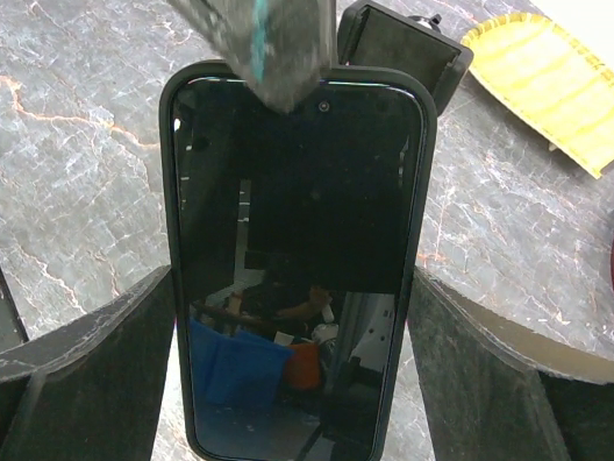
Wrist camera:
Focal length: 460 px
What depth does the camera see pixel (575, 182) at? Use millimetres.
Answer:
474 millimetres
pixel (208, 204) or pixel (470, 115) nearer to camera
Answer:
Pixel (208, 204)
Would pixel (333, 22) be more than 160 millimetres from the camera in this shot?
Answer:
No
Has pixel (126, 300) got more than 80 millimetres of space between it and the camera?
Answer:
Yes
Find the distance between pixel (147, 146) and the camera. Use millimetres.
Answer:
402 millimetres
Pixel (593, 307): less than 870 millimetres from camera?
Answer:
Yes
